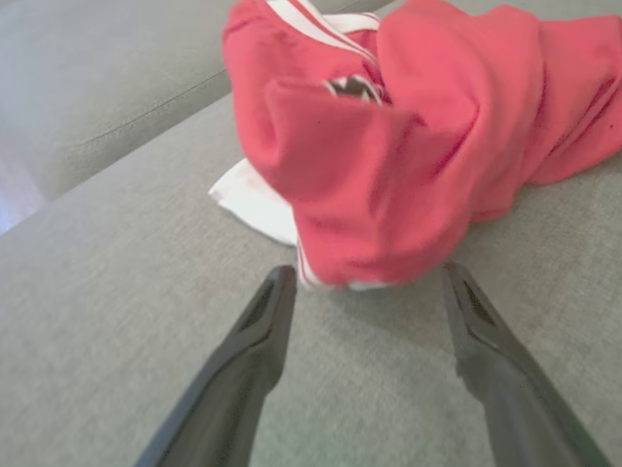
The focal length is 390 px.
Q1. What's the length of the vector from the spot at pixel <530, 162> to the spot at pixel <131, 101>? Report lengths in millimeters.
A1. 440mm

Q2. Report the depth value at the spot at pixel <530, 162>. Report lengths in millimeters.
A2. 152mm

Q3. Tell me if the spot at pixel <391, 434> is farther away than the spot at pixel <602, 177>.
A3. nope

